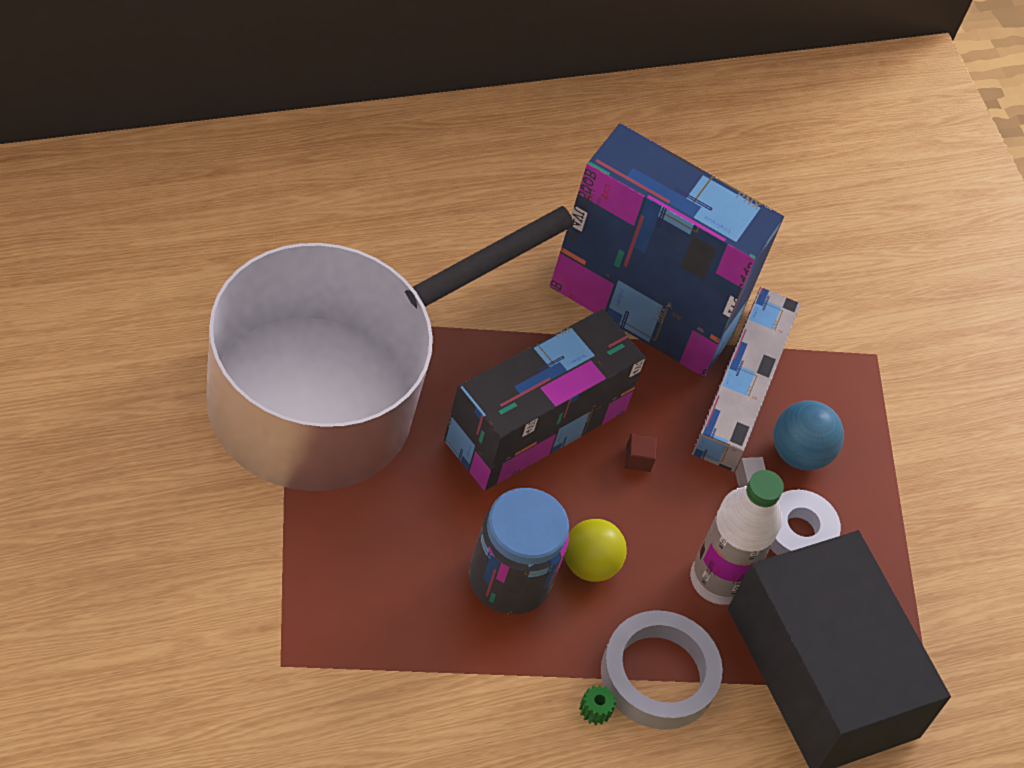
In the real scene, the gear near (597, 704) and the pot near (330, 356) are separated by 0.4 m, point to point.
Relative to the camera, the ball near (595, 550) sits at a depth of 2.0 m.
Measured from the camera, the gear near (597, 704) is 2.0 m away.
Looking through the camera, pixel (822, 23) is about 2.4 m away.
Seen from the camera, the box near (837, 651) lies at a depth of 1.9 m.
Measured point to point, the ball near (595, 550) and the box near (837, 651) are 0.2 m apart.
